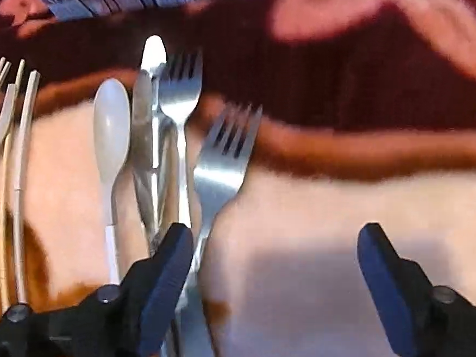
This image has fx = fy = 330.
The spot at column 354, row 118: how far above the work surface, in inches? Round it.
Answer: It's 0 in up.
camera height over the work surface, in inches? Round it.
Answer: The camera is at 6 in.
